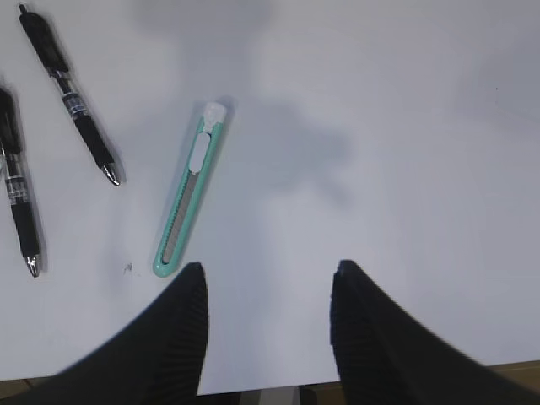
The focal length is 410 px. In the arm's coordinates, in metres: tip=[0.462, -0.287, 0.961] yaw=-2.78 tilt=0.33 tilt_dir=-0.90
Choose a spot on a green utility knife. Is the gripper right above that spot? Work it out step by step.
Green utility knife: at (175, 236)
Spot straight below the gripper: (288, 195)
Offset right in the picture ≈ -0.079 m
Offset up in the picture ≈ -0.029 m
Picture right, in the arm's axes = (cos(yaw), sin(yaw)) = (cos(-2.78), sin(-2.78)) = (-0.935, -0.354)
Picture up, in the arm's axes = (-sin(yaw), cos(yaw)) = (0.354, -0.935)
Move = offset right × picture right + offset up × picture up = -0.079 × (-0.935, -0.354) + (-0.029) × (0.354, -0.935) = (0.064, 0.055) m
Target = tip + move = (0.462, -0.287) + (0.064, 0.055) = (0.526, -0.232) m
Distance to move = √(0.064² + 0.055²) = 0.084 m
Lined up (within 0.02 m)? 0.084 ≥ 0.02, so no
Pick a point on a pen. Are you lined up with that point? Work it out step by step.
Pen: at (10, 143)
Spot straight below the gripper: (288, 195)
Offset right in the picture ≈ -0.199 m
Offset up in the picture ≈ 0.036 m
Picture right, in the arm's axes = (cos(yaw), sin(yaw)) = (cos(-2.78), sin(-2.78)) = (-0.935, -0.354)
Picture up, in the arm's axes = (-sin(yaw), cos(yaw)) = (0.354, -0.935)
Move = offset right × picture right + offset up × picture up = -0.199 × (-0.935, -0.354) + 0.036 × (0.354, -0.935) = (0.199, 0.037) m
Target = tip + move = (0.462, -0.287) + (0.199, 0.037) = (0.661, -0.250) m
Distance to move = √(0.199² + 0.037²) = 0.202 m
Lined up (within 0.02 m)? 0.202 ≥ 0.02, so no
